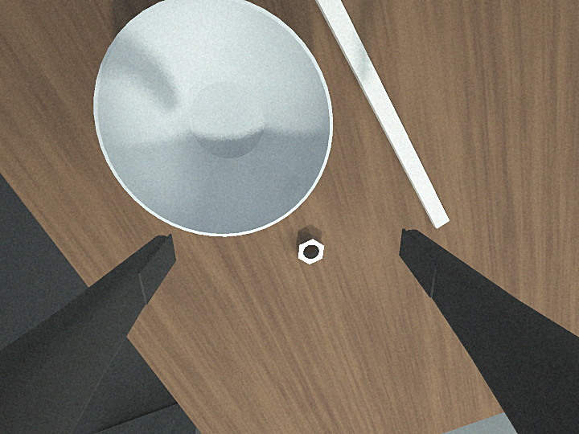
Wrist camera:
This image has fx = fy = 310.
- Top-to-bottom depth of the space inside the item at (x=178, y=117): 5.5 cm
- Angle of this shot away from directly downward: 23°
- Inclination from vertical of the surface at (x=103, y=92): 4°
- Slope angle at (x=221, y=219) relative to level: 73°
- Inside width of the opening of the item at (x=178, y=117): 11.2 cm
